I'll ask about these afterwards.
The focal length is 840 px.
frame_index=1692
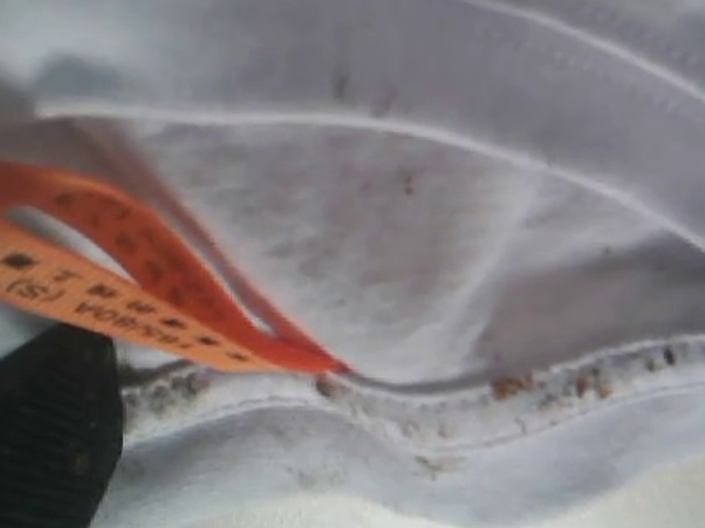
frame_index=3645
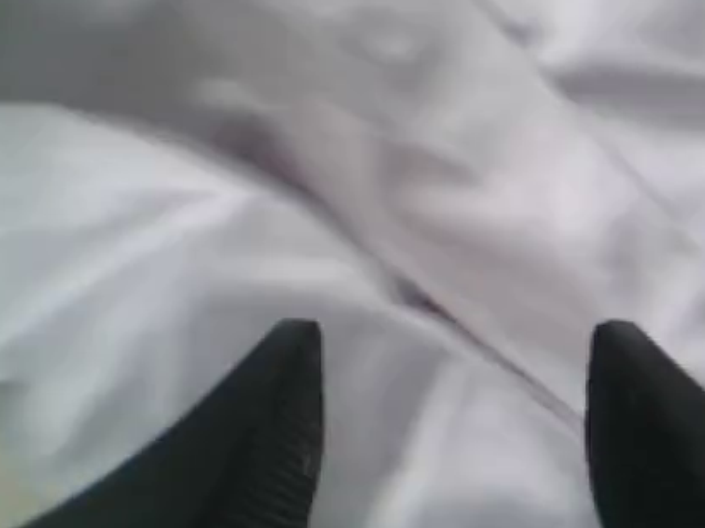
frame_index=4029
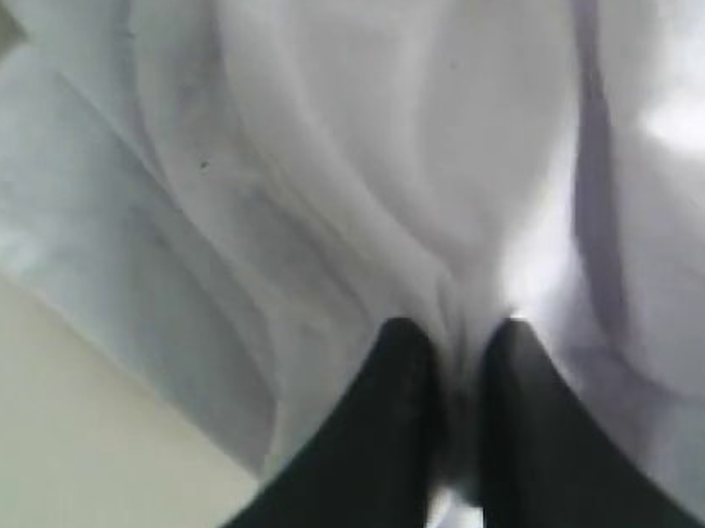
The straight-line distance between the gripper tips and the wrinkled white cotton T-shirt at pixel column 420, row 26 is 2.2 inches.
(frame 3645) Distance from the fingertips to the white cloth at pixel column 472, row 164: 2.9 inches.
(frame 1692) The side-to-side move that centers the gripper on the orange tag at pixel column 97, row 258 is 1.6 inches left.
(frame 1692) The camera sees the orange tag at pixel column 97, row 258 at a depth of 3.8 inches.
